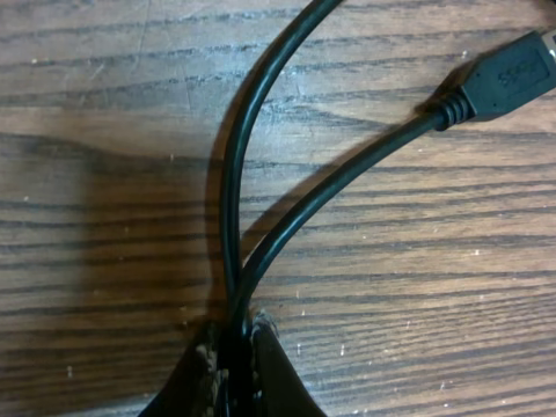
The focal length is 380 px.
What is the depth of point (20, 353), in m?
0.091
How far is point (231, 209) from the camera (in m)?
0.094
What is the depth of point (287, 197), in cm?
9.9
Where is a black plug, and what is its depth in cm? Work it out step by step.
Pixel: (516, 73)
Edge pixels: (495, 50), (520, 106)
Apparent size = sqrt((520 - 495)^2 + (106 - 50)^2) = 61 px
True size: about 1.7 cm
Distance from the camera = focal length * true size / apparent size = 380 * 1.7 / 61 = 10.6 cm
